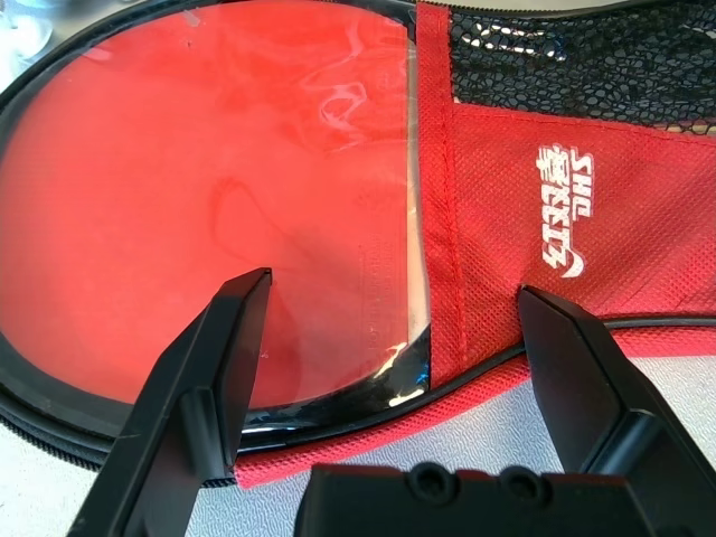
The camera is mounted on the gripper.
dist pixel <322, 360> to pixel <300, 35>, in millimetres?
128 mm.
What's the distance from my viewpoint to pixel <300, 35>, in millimetres?
175 mm.
Compute the depth of pixel <695, 50> in camera coordinates. (in millimetres)
165 mm.
Estimate the true distance between pixel <67, 316> and pixel <100, 93>. (in millimetres)
90 mm.
distance camera pixel <322, 360>
(in millimetres)
144 mm.
how far away is pixel <592, 17> from pixel <508, 161>
(in millimetres)
76 mm.
Pixel <100, 93> is further than pixel <67, 316> by how much, in millimetres?
26 mm.
